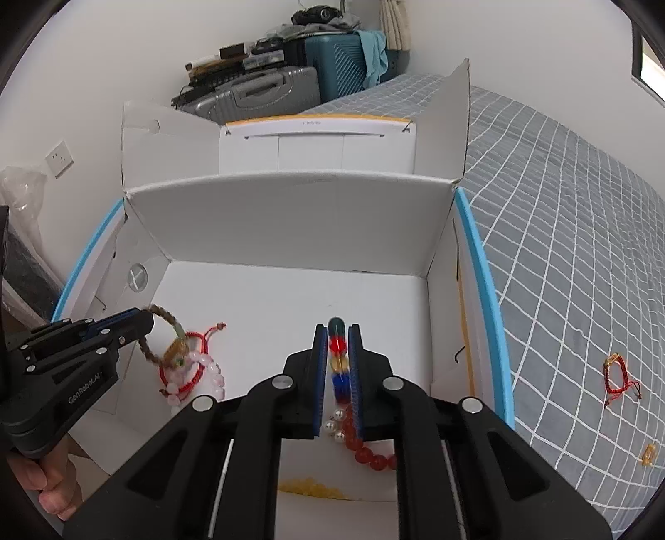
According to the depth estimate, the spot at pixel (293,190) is 19.5 cm from the camera.
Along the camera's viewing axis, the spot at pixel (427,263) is 24.5 cm out.
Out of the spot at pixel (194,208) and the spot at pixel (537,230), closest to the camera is the spot at pixel (194,208).
